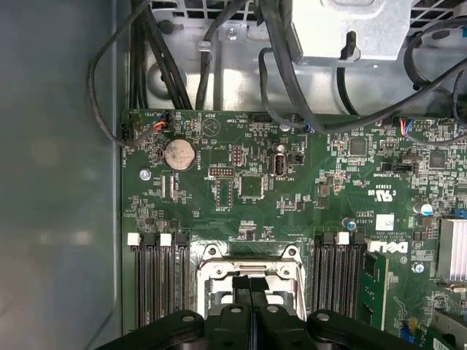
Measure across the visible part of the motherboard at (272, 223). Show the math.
True size ≈ 23.4 cm
Endpoints: (122, 219), (461, 230)
Size in pixels = sqrt((461 - 122)^2 + (230 - 219)^2) = 339 px
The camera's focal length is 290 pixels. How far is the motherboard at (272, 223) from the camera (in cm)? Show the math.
Depth = focal length * true size / size in pixels = 290 * 23.4 / 339 = 20.0 cm
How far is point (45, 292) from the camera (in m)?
0.118
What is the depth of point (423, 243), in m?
0.209
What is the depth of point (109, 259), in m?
0.187
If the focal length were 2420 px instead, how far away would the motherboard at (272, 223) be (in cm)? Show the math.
Depth = focal length * true size / size in pixels = 2420 * 23.4 / 339 = 167.0 cm
